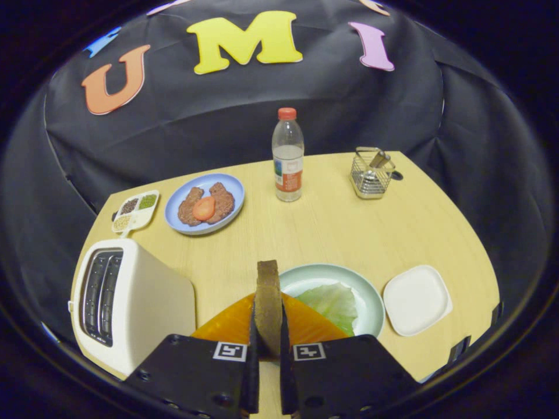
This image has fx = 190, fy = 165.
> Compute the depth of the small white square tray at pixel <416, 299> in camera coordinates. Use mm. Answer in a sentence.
From the viewpoint of this photo, the small white square tray at pixel <416, 299> is 225 mm away.
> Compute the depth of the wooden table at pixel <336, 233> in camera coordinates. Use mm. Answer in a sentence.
From the viewpoint of this photo, the wooden table at pixel <336, 233> is 369 mm away.
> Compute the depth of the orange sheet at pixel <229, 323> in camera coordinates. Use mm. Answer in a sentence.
From the viewpoint of this photo, the orange sheet at pixel <229, 323> is 87 mm away.
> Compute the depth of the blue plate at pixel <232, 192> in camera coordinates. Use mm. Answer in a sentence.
From the viewpoint of this photo, the blue plate at pixel <232, 192> is 468 mm away.
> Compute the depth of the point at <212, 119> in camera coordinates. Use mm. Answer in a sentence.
From the viewpoint of this photo, the point at <212, 119> is 542 mm away.
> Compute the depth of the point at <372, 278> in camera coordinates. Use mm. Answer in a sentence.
From the viewpoint of this photo, the point at <372, 278> is 282 mm away.
